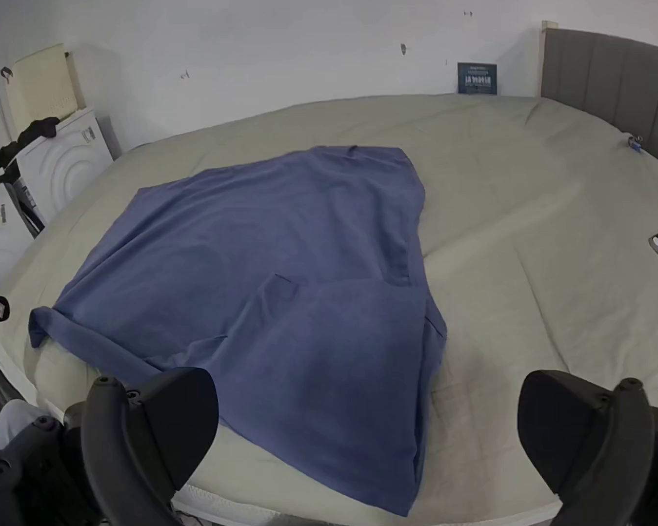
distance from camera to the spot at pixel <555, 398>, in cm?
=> 5.5 cm
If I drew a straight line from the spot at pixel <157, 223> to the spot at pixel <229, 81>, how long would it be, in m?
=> 0.932 m
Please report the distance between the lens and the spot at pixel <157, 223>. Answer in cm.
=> 42.4 cm
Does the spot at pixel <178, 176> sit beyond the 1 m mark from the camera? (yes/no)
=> no
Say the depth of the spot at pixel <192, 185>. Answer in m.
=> 0.500 m
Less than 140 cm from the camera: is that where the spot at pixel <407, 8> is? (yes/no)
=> yes
